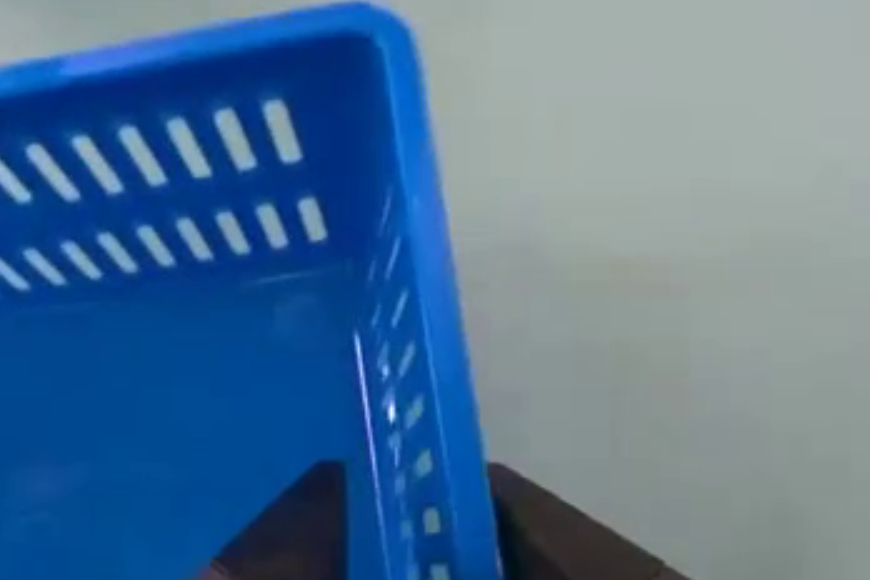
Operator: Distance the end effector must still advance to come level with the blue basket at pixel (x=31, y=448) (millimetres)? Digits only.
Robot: 45
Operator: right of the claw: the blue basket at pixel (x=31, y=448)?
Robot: nope
